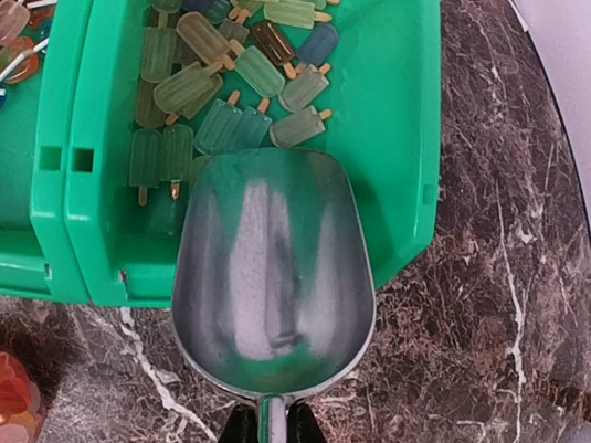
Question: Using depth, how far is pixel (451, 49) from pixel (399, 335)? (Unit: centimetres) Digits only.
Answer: 19

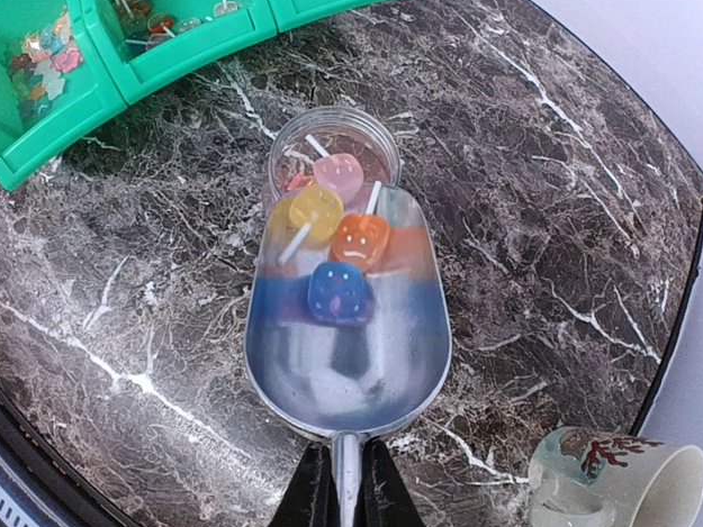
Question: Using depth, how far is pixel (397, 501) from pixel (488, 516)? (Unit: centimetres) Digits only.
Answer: 30

